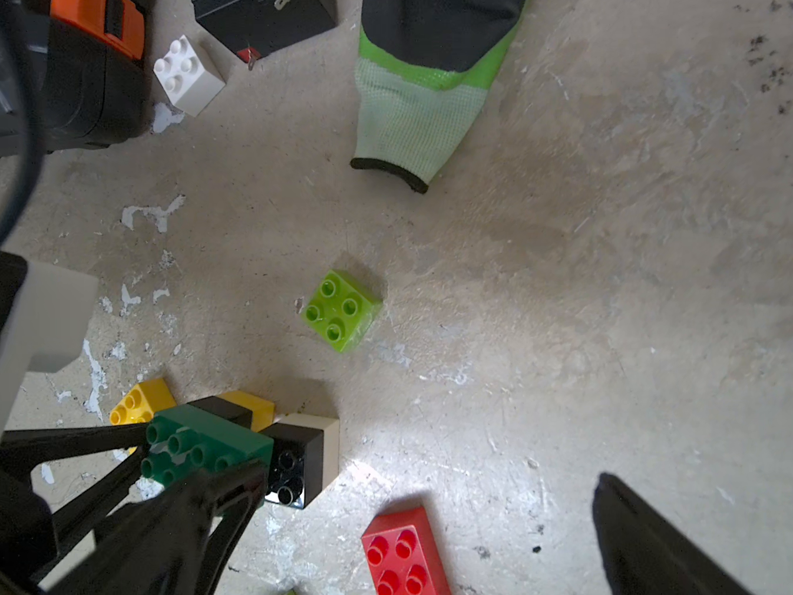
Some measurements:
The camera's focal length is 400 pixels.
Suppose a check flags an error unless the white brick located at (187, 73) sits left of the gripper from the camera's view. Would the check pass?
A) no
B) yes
B
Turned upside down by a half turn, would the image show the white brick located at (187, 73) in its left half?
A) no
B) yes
A
